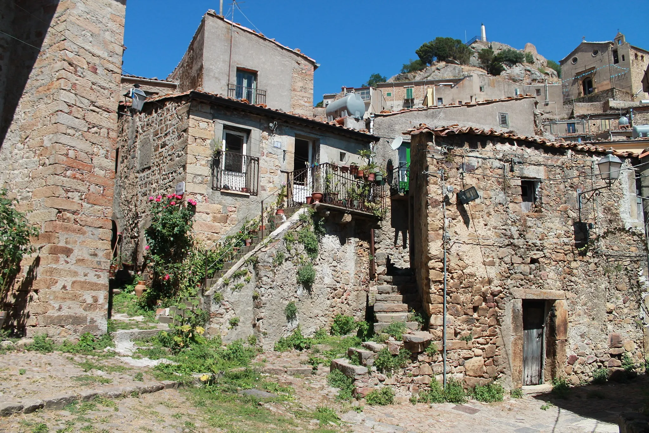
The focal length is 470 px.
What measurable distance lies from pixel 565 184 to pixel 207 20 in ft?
46.8

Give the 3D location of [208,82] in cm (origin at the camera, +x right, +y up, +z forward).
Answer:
(-452, 518, 1834)

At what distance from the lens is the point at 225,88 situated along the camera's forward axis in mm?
18734

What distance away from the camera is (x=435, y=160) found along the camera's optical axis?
11039 mm

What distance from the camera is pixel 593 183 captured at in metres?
12.4

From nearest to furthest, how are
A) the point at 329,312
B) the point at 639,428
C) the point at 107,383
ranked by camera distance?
the point at 639,428 < the point at 107,383 < the point at 329,312

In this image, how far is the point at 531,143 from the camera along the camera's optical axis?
468 inches

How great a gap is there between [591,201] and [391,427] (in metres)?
8.11

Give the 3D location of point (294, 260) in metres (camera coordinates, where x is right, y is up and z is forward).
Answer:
(-0.83, -1.20, 12.92)

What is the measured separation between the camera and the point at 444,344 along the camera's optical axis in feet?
33.6

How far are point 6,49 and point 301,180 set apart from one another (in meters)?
9.04

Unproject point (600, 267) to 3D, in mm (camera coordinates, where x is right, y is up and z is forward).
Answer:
(7040, -1312, 12078)

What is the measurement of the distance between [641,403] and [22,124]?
14.2 metres

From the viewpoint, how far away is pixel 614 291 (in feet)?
39.9

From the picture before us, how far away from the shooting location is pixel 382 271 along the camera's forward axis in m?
14.8

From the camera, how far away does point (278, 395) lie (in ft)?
28.6

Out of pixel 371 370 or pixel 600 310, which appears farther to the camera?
pixel 600 310

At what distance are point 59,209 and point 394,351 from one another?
23.5 ft

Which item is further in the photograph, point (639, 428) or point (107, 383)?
point (107, 383)

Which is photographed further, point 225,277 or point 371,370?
point 225,277

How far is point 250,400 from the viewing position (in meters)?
7.97

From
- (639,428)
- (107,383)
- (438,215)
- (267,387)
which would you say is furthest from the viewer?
(438,215)

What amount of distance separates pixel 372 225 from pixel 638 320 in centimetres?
771
